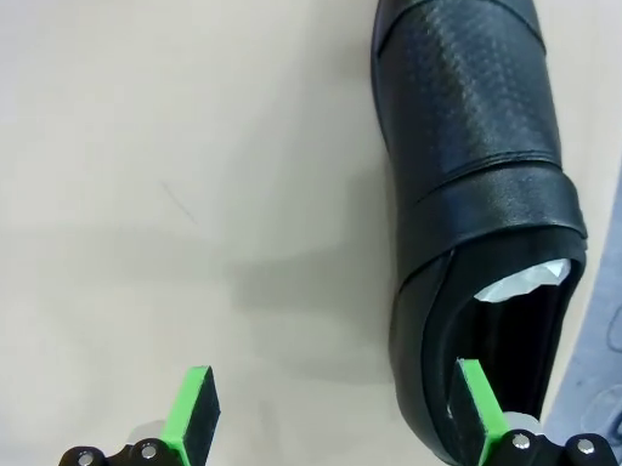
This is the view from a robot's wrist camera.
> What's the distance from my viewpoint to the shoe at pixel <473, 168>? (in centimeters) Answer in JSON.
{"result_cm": 14.5}
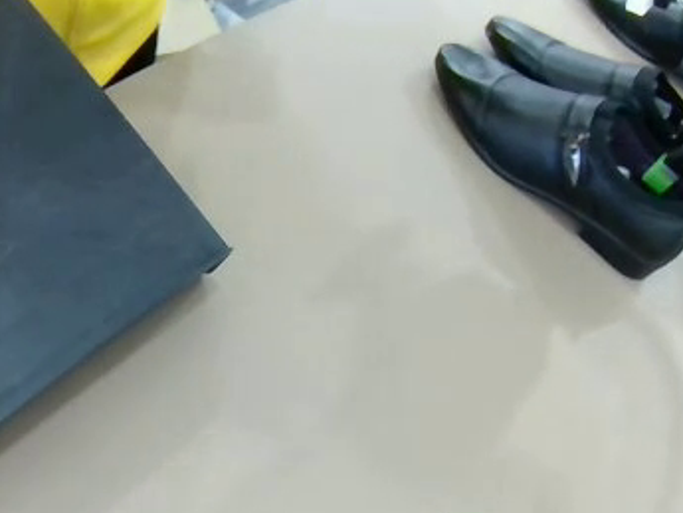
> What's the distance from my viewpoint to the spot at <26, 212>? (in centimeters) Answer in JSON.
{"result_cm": 39.6}
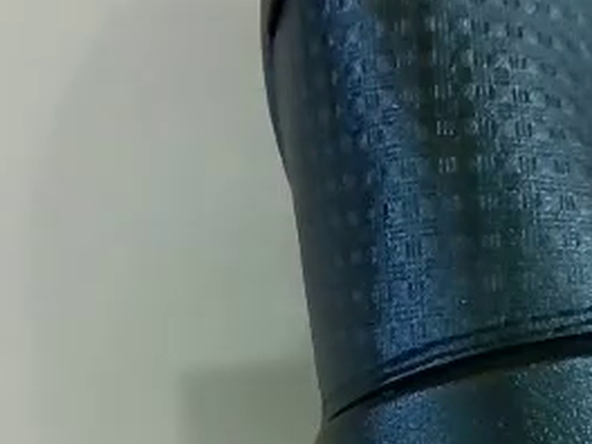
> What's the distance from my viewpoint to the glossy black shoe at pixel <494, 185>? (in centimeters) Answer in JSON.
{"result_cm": 10.4}
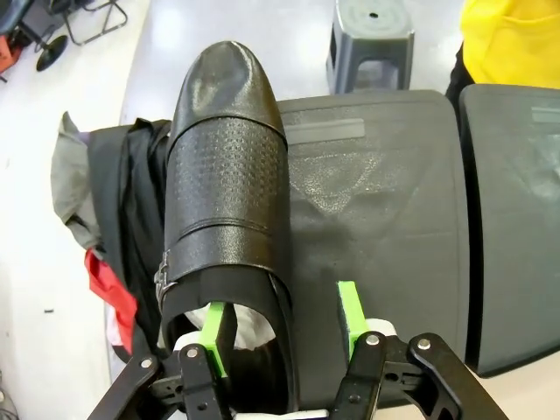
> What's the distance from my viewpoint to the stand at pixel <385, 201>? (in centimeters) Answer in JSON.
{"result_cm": 22.4}
